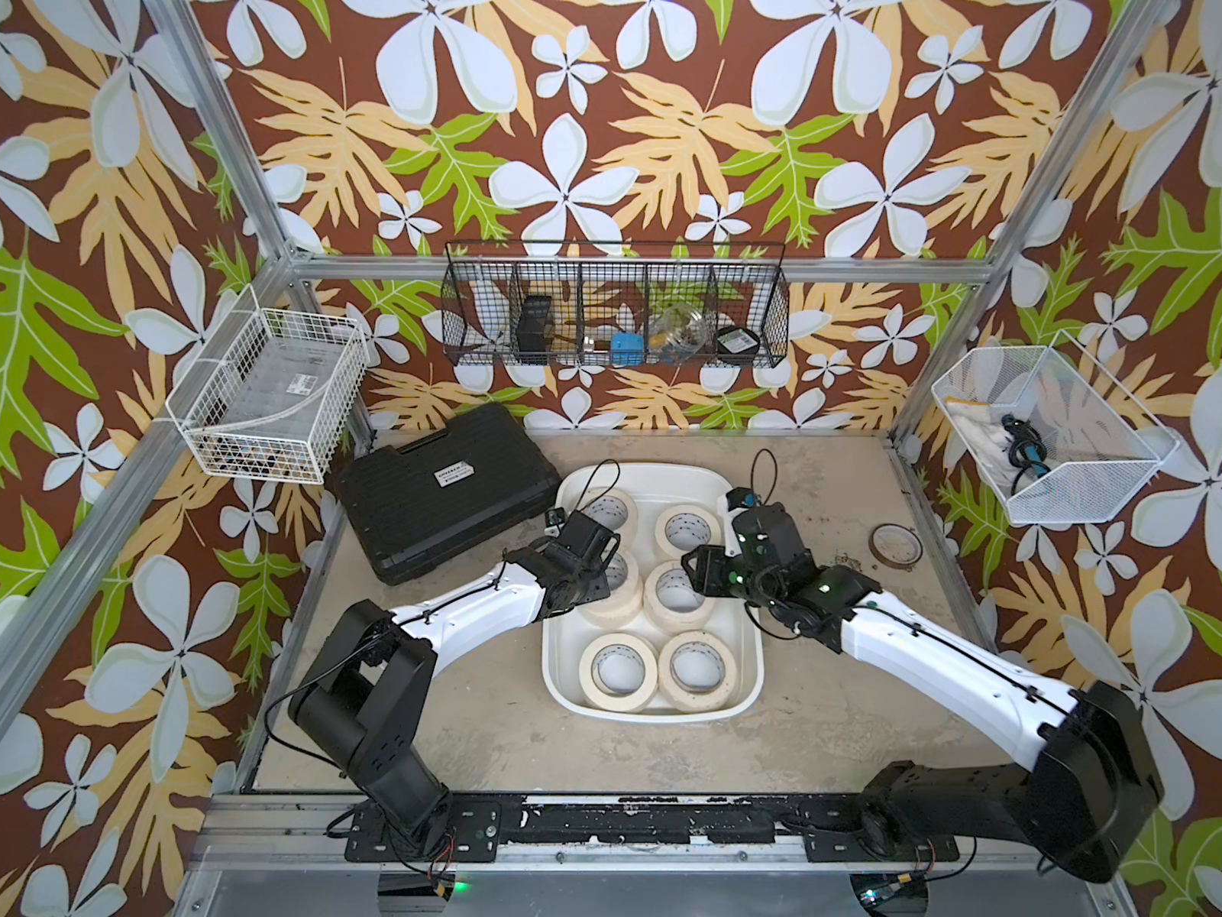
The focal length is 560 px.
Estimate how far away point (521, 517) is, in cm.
104.8
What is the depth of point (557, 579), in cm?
65.0
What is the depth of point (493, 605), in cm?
56.8
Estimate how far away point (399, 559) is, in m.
0.948
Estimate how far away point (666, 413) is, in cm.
124.4
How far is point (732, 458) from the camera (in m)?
1.201
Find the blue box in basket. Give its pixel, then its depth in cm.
(628, 348), 96.9 cm
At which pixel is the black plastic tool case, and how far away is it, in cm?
(425, 499), 104.1 cm
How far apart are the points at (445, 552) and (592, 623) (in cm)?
28.9
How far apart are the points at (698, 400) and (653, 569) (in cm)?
44.4
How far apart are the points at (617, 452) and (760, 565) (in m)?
0.614
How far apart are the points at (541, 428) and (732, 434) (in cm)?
44.0
